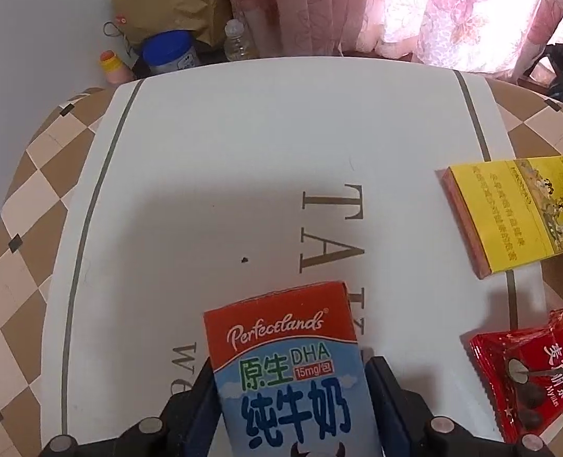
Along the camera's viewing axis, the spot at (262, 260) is 6.1 inches out.
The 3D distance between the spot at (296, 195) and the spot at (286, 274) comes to 1.7 inches.
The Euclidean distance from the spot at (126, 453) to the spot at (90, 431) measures 4.4 inches.
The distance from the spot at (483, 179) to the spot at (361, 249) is 3.2 inches.
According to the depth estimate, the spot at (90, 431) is 5.0 inches from the camera.
